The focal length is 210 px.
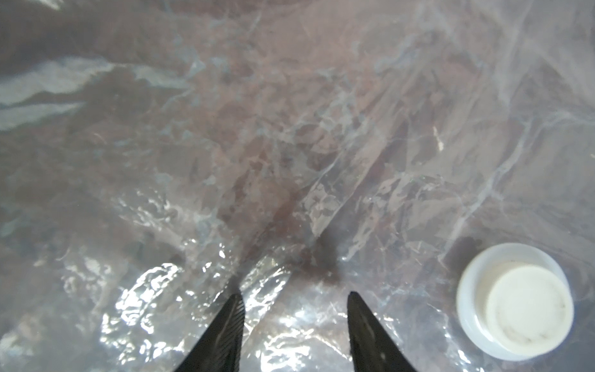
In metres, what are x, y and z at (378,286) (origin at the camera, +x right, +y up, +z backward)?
(0.040, -0.047, -0.108)

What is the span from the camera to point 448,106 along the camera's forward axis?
0.326ft

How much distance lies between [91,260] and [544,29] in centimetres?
22.3

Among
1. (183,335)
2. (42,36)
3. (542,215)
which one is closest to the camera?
(42,36)

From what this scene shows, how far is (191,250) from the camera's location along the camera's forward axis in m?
0.091

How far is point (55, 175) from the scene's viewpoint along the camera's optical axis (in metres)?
0.079

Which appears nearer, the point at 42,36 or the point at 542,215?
the point at 42,36

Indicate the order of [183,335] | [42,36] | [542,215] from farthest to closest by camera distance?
1. [542,215]
2. [183,335]
3. [42,36]

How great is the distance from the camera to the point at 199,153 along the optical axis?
86mm

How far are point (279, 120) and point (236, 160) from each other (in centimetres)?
2.4

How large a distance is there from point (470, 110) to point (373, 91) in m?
0.050

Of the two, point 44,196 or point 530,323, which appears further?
point 530,323

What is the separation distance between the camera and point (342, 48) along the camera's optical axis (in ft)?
0.289

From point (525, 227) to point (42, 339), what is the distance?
23.2 cm

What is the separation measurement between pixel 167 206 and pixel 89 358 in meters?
0.070

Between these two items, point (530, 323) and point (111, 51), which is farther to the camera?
point (530, 323)

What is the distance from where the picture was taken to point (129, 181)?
0.083 m

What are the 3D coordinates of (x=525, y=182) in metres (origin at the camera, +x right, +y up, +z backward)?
(0.119, 0.002, -0.112)

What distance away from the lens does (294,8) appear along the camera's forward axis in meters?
0.083

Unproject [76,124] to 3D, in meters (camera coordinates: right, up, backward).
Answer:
(-0.081, 0.021, -0.078)

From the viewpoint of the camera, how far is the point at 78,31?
0.073 meters

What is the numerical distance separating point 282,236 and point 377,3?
10.1 centimetres

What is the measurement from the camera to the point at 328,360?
4.32 inches
